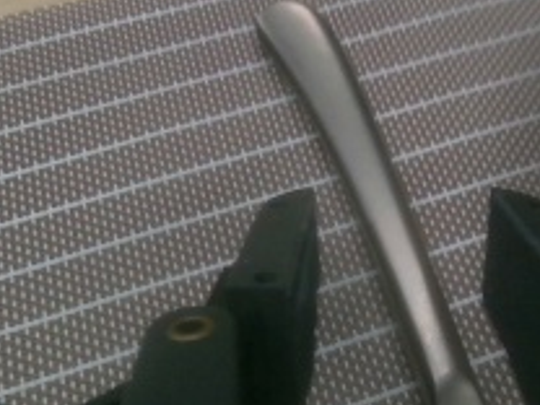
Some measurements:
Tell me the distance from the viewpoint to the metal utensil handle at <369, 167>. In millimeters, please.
130 mm or so.
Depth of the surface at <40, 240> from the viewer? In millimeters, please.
Approximately 137 mm.
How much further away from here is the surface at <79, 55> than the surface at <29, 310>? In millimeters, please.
26 mm behind.
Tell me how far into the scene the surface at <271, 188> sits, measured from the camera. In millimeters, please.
Estimated at 135 mm.
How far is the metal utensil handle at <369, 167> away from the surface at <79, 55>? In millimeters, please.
Looks like 84 mm.
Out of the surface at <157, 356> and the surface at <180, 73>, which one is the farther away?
The surface at <180, 73>.
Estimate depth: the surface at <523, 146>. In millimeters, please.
I'd say 131 mm.
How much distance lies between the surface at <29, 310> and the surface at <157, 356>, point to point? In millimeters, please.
Around 73 mm.
